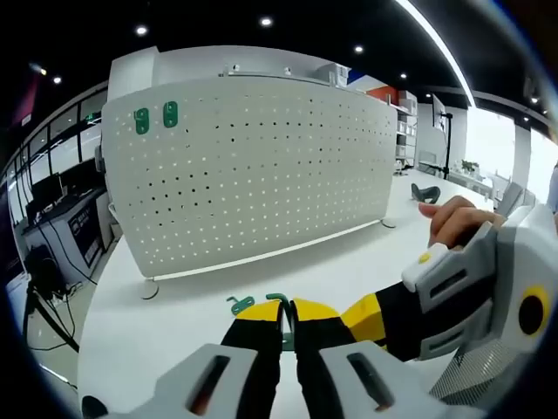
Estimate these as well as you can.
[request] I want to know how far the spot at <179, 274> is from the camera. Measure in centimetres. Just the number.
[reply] 34.2
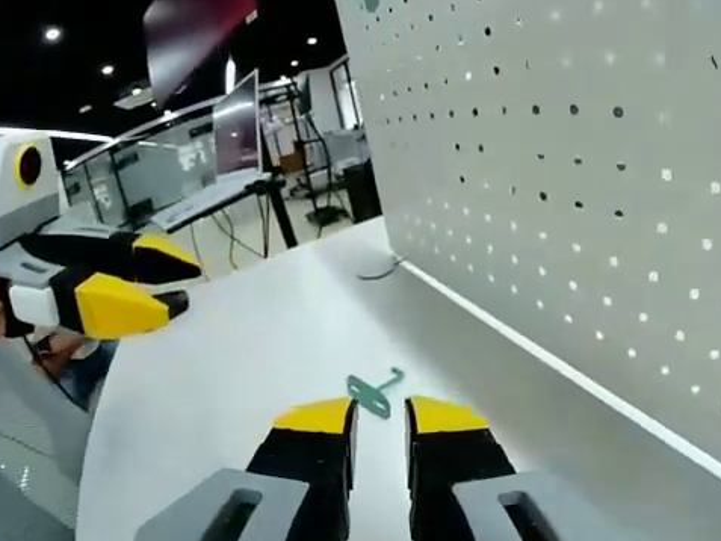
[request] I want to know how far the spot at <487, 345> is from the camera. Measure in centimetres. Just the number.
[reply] 24.2
